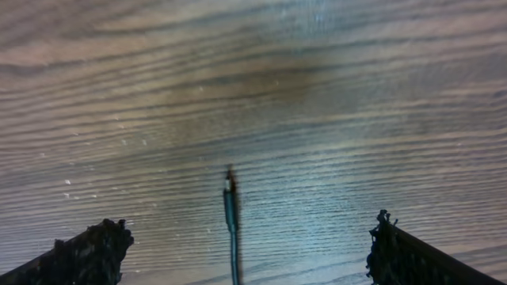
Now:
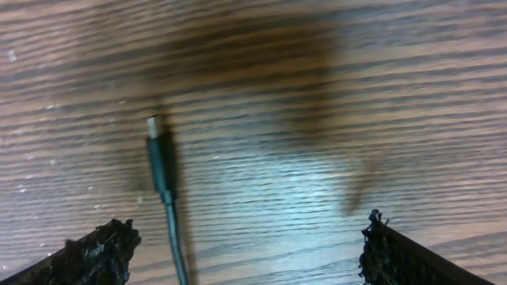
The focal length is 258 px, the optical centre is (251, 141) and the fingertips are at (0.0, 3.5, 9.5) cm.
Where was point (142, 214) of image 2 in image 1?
[209, 240]
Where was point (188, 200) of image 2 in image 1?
[241, 230]
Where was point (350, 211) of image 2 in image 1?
[352, 238]
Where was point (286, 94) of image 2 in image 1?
[309, 164]
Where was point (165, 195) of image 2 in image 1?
[231, 227]
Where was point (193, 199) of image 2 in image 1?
[245, 230]
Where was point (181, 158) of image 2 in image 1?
[240, 202]
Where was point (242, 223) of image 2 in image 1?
[277, 247]
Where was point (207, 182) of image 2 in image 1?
[256, 218]
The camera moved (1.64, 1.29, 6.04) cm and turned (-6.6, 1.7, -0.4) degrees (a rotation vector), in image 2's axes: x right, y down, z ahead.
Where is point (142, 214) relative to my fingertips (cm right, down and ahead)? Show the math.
Match in image 1: (209, 240)
Lens distortion: small
With the camera's turn undone = (209, 240) rotated by (6.6, -1.7, 0.4) degrees = (202, 207)
Parallax in x = 202 - 142 = 60 px
Pixels from centre = 202 - 251 = -49 px
Depth = (focal length · move right - pixels from centre · move ahead) / parallax = (258 · 1.64 - (-49) · 6.04) / 60 = (423.12 - (-295.96)) / 60 = 719.08 / 60 = 12.0 cm
Right of the camera = (x - centre x) · depth / focal length = (142 - 251) · 12.0 / 258 = -5.1 cm
Down from the camera = (y - centre y) · depth / focal length = (214 - 141) · 12.0 / 258 = 3.4 cm
Offset = (right, down, depth) - fingertips = (-5.1, 3.4, 12.0) - (0.0, 3.5, 9.5) = (-5.1, -0.1, 2.5) cm
Would the fingertips close on that exact spot? no
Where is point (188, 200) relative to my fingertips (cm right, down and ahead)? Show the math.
Match in image 1: (241, 230)
Lens distortion: small
With the camera's turn undone = (241, 230) rotated by (6.6, -1.7, 0.4) degrees = (233, 198)
Parallax in x = 233 - 188 = 45 px
Pixels from centre = 233 - 251 = -18 px
Depth = (focal length · move right - pixels from centre · move ahead) / parallax = (258 · 1.64 - (-18) · 6.04) / 45 = (423.12 - (-108.72)) / 45 = 531.84 / 45 = 11.8 cm
Right of the camera = (x - centre x) · depth / focal length = (188 - 251) · 11.8 / 258 = -2.9 cm
Down from the camera = (y - centre y) · depth / focal length = (200 - 141) · 11.8 / 258 = 2.7 cm
Offset = (right, down, depth) - fingertips = (-2.9, 2.7, 11.8) - (0.0, 3.5, 9.5) = (-2.9, -0.8, 2.3) cm
Would the fingertips close on that exact spot? no
